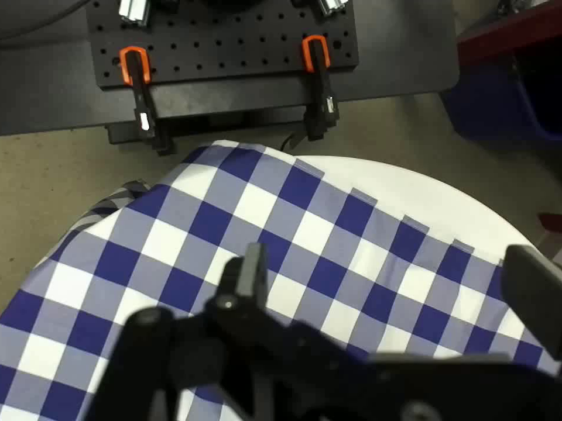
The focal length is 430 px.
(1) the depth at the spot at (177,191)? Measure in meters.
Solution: Close to 0.523 meters.
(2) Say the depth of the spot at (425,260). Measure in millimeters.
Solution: That's 555 millimeters.
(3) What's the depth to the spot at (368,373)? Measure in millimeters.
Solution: Depth: 84 millimeters.
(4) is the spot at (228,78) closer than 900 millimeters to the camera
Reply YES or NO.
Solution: YES.
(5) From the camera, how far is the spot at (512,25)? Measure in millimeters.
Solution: 739 millimeters, roughly.
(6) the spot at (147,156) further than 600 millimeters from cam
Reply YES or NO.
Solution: YES.
